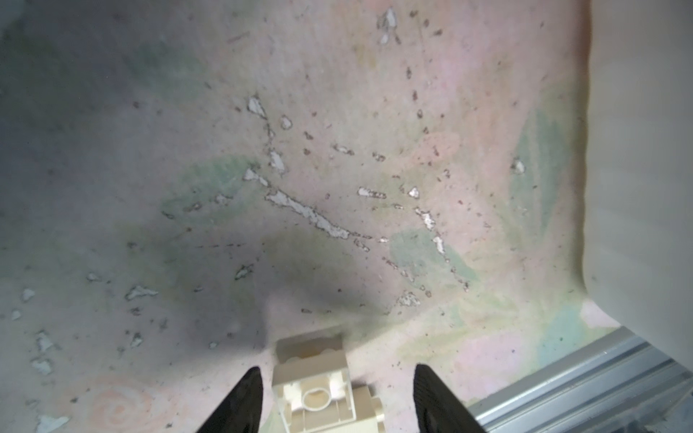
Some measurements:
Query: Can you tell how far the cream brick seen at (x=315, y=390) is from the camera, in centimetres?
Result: roughly 10.4 cm
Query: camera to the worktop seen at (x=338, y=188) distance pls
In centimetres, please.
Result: roughly 8.7 cm
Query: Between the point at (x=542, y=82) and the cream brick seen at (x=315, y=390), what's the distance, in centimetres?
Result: roughly 13.9 cm
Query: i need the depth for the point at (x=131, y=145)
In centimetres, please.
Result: roughly 7.3 cm
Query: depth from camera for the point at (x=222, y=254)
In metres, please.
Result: roughly 0.089 m
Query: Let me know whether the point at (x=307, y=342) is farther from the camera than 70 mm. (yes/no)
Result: yes
